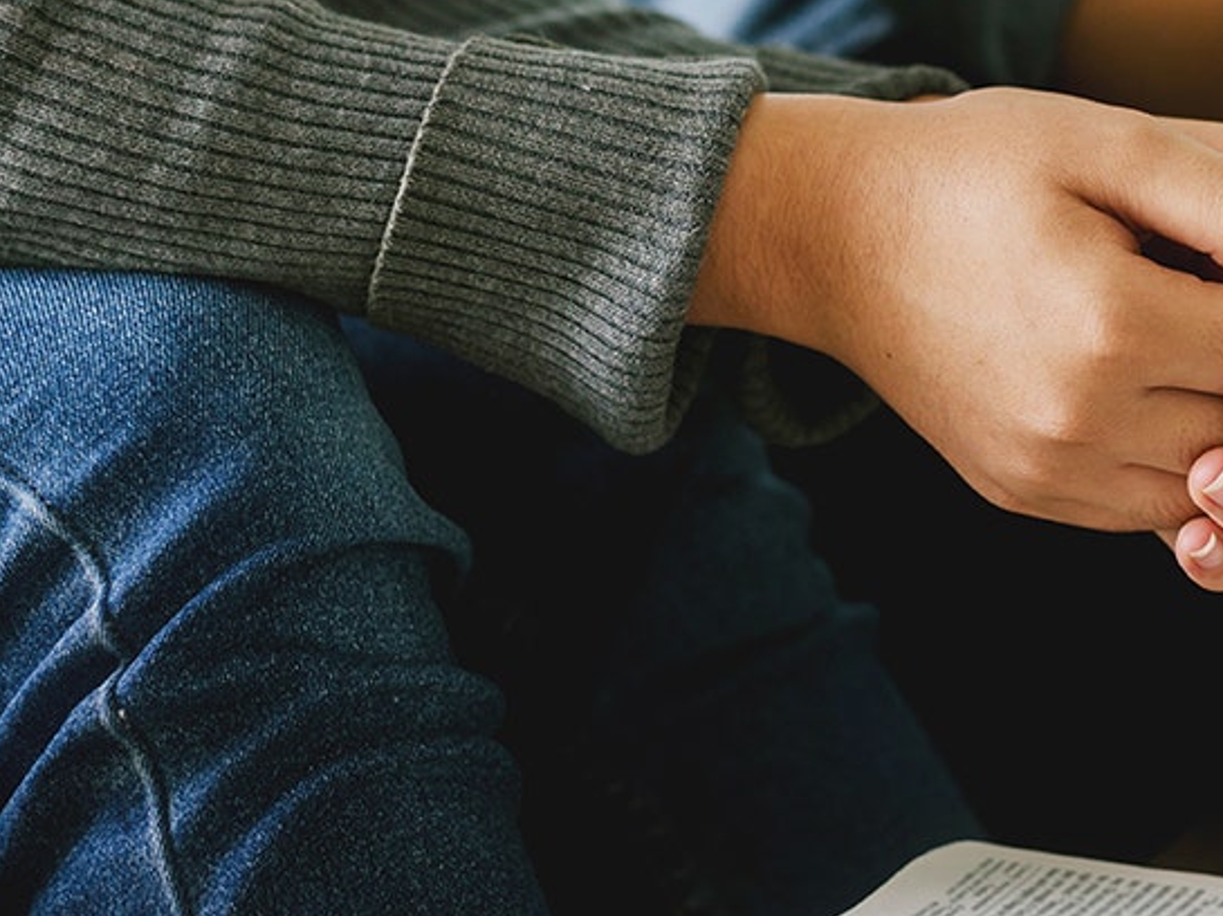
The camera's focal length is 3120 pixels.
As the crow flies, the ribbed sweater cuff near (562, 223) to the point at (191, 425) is 9 centimetres.
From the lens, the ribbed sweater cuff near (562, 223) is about 68 centimetres away.
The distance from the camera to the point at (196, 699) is 62 centimetres.
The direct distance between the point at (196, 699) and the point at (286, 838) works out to 3 centimetres.
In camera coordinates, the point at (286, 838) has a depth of 62 centimetres.
